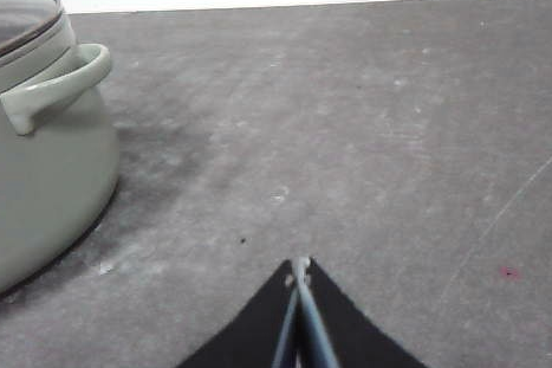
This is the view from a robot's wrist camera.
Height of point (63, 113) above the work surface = 9.4 cm
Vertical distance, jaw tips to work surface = 12.3 cm
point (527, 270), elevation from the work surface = 0.0 cm
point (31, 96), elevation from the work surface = 11.8 cm
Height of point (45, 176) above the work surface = 6.8 cm
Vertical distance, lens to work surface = 21.6 cm
